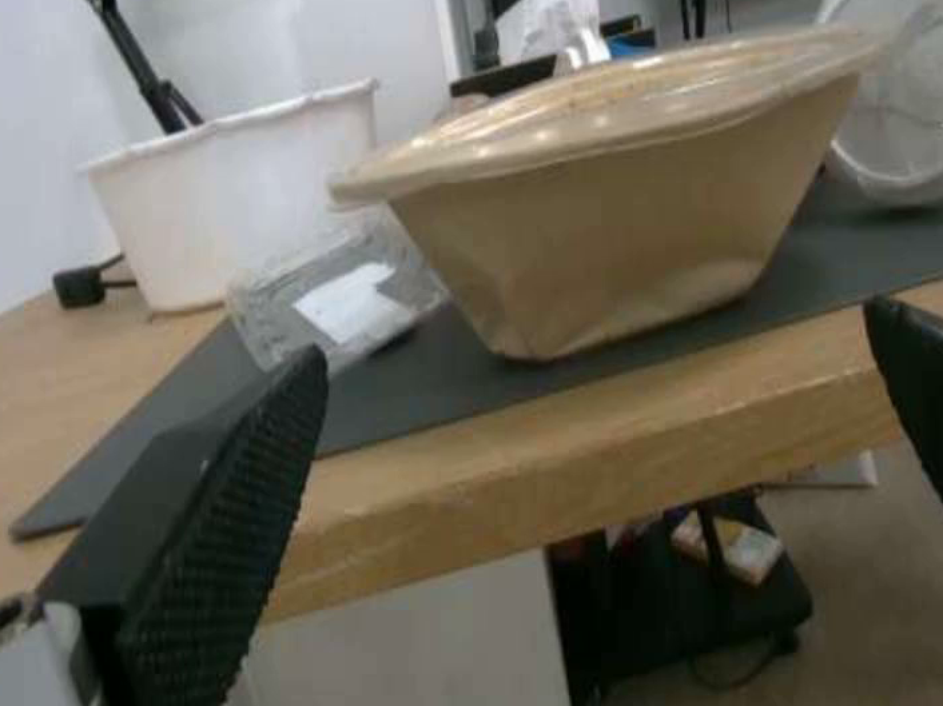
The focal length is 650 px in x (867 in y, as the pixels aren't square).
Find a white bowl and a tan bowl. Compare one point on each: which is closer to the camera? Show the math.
White bowl: at (230, 192), depth ≈ 43.2 cm
Tan bowl: at (605, 187), depth ≈ 19.2 cm
Compare the depths: 19.2 < 43.2
Closer: tan bowl
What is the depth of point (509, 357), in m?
0.247
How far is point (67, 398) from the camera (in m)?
0.355
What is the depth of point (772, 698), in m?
1.047
